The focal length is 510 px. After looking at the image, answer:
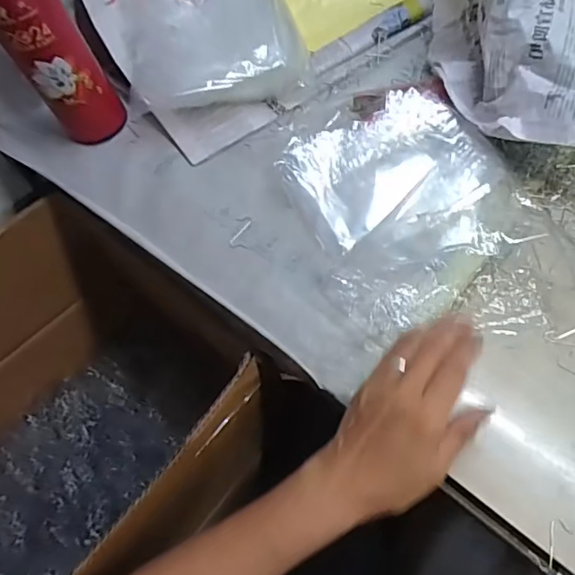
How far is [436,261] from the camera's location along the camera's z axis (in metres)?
0.44

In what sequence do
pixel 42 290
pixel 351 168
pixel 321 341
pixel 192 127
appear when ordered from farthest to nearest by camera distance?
pixel 42 290 → pixel 192 127 → pixel 351 168 → pixel 321 341

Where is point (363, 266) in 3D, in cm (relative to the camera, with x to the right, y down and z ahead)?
(6.9, -1.8, 44.2)

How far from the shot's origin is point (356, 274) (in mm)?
439

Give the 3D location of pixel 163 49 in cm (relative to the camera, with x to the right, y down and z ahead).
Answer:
(-11.8, -23.5, 54.2)

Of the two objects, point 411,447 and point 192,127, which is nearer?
point 411,447

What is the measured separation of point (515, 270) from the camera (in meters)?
0.42

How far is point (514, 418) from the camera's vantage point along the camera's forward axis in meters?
0.36

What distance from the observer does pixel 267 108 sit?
0.57 m

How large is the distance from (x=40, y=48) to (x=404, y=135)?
1.104 feet

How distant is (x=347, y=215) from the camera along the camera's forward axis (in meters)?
0.47

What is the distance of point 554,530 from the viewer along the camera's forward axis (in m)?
0.32

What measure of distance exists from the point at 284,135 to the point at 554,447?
38.6 centimetres

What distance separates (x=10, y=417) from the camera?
2.359ft

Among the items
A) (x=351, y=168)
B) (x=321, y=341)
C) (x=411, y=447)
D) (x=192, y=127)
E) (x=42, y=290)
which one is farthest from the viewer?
(x=42, y=290)

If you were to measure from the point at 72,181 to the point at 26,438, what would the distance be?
36.5 centimetres

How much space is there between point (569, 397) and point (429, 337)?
0.13m

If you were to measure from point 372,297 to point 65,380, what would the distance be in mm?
506

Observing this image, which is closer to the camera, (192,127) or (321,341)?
(321,341)

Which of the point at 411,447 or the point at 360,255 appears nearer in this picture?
the point at 411,447

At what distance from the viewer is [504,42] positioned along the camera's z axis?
434mm

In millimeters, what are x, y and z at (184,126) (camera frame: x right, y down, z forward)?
(-103, -167, 561)

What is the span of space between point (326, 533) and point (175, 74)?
1.475ft
